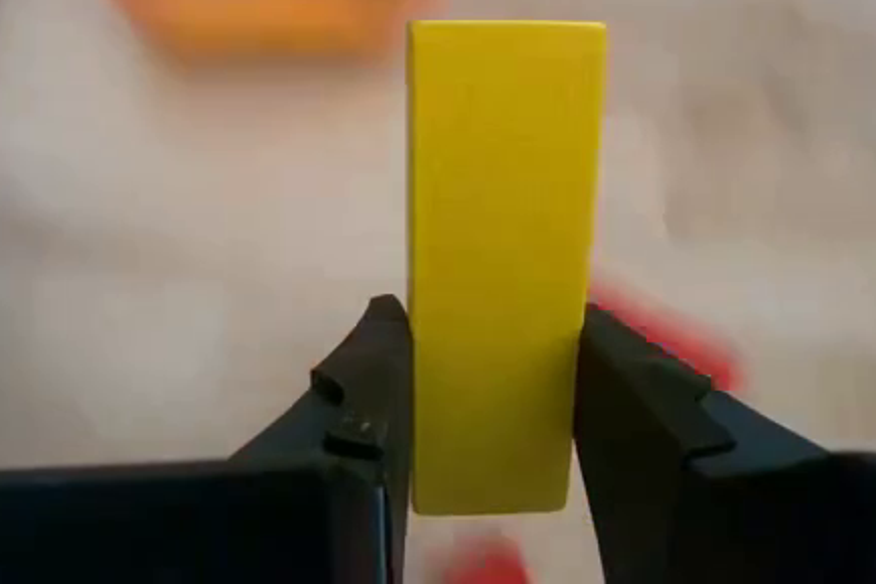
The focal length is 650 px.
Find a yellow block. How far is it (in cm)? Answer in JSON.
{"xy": [504, 77], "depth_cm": 8.5}
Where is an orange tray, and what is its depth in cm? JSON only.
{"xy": [204, 1], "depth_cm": 26.2}
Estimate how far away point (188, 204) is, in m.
0.259
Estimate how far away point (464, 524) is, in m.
0.256
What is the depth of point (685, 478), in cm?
6.1
